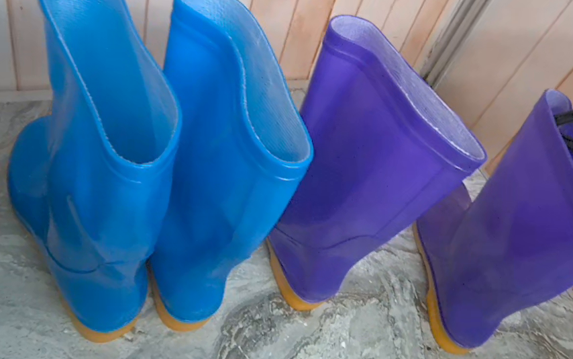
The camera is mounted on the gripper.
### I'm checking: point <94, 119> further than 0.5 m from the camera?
No

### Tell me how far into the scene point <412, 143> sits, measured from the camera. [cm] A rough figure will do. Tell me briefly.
Point <412, 143> appears at a camera distance of 33 cm.

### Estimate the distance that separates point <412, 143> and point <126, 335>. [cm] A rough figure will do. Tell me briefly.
The vector from point <412, 143> to point <126, 335> has a length of 31 cm.

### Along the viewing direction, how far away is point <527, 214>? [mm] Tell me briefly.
The depth of point <527, 214> is 408 mm.

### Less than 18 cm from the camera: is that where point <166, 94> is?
No

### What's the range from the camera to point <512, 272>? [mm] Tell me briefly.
Point <512, 272> is at a depth of 430 mm.

